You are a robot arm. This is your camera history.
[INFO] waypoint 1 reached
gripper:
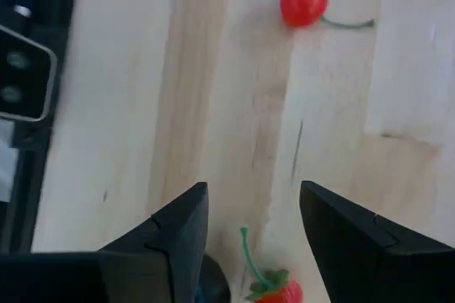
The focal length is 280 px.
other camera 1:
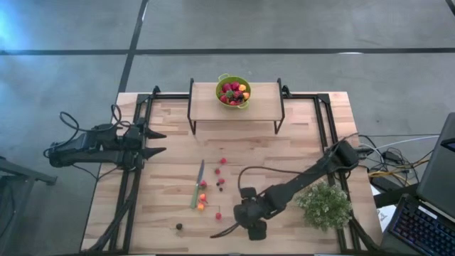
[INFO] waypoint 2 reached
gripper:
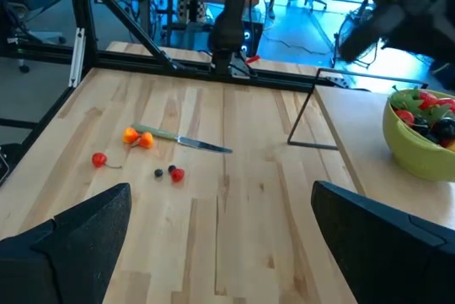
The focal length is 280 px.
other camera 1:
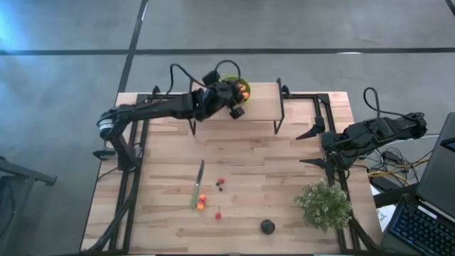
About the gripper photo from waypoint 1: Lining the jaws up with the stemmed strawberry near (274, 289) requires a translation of 1.0 centimeters to the right and 6.2 centimeters down.
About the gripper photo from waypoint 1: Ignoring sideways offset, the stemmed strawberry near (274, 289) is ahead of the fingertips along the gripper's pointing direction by 1.2 centimeters.
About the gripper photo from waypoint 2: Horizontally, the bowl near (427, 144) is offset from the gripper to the right.
